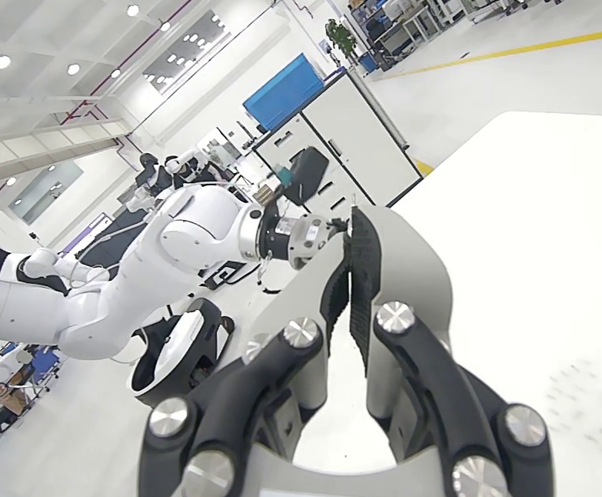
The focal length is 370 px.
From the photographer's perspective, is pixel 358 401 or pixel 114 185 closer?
pixel 358 401

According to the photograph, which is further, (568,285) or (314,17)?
(314,17)

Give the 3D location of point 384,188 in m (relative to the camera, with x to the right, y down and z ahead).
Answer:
(0.593, -0.417, 2.480)

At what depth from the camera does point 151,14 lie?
576.5 cm

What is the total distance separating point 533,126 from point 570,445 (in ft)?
1.592

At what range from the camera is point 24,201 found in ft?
19.672

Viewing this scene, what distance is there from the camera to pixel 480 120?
2.606 meters

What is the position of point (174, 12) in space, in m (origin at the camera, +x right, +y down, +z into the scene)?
(-2.068, -3.870, 5.851)

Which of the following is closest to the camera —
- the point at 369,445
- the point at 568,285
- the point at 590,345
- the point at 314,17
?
the point at 590,345

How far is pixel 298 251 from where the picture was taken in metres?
0.449

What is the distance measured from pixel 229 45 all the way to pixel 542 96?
203.04 inches

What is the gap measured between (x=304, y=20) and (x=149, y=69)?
106.97 inches

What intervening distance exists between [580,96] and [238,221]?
7.536ft

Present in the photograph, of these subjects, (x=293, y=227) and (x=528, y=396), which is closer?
(x=528, y=396)

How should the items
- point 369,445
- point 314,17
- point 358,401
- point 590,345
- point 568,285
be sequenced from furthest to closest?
point 314,17 → point 358,401 → point 369,445 → point 568,285 → point 590,345

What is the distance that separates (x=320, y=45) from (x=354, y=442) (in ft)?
21.889

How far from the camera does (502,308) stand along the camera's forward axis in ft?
1.160

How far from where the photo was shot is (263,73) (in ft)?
19.784

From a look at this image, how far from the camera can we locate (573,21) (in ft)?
8.741

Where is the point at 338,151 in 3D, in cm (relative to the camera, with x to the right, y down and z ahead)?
(26.2, -64.1, 235.9)

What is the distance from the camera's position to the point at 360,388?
0.430 metres

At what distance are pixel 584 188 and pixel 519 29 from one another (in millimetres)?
4289

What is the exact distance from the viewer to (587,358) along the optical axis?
26.0cm
